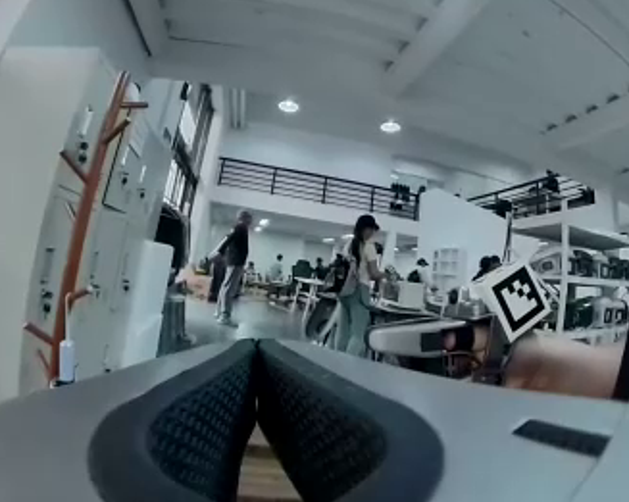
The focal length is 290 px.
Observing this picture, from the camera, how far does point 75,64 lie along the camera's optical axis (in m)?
0.584

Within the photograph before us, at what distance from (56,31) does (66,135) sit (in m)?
0.773

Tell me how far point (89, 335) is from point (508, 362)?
1.334 metres

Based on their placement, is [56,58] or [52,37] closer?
[56,58]

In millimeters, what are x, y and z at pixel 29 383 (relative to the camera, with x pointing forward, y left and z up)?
(598, 812, -447)

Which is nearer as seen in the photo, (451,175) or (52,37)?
(52,37)

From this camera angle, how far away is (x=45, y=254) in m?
0.614

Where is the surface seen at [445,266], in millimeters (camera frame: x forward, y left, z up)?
(6898, -3097, -411)

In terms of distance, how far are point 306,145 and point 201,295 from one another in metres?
3.210

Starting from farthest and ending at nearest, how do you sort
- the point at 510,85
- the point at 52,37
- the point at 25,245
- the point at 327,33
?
the point at 510,85 > the point at 327,33 > the point at 52,37 > the point at 25,245

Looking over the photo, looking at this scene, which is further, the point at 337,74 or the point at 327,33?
the point at 337,74

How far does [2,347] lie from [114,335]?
0.746 meters

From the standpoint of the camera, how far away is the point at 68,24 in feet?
2.566

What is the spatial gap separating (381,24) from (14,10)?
2.136 m

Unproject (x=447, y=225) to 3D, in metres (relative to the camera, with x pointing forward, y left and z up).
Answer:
(6.635, -3.068, 0.512)

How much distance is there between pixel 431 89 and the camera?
7.812ft

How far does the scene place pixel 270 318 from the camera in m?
4.690

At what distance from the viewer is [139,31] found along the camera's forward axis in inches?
58.94

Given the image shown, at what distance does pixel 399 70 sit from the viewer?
2040 mm

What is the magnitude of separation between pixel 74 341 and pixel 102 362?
376mm

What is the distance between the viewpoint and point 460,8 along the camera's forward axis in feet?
4.240

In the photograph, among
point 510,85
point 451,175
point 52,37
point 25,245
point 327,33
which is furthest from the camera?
point 451,175

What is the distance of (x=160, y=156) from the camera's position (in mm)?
1466
